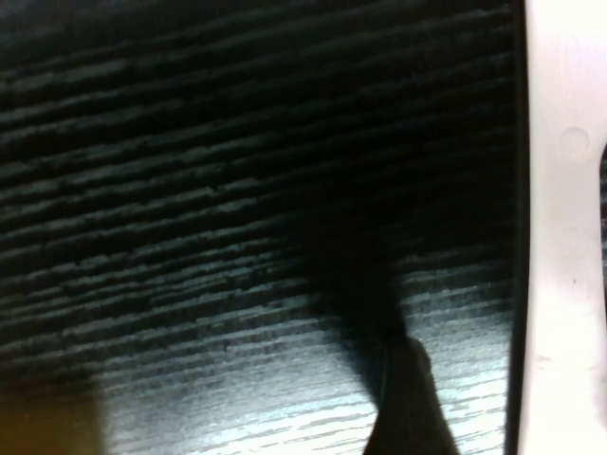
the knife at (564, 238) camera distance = 119 mm
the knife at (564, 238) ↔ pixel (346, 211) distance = 48 mm
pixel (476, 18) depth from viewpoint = 99 mm
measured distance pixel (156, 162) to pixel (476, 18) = 61 mm
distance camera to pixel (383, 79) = 101 mm
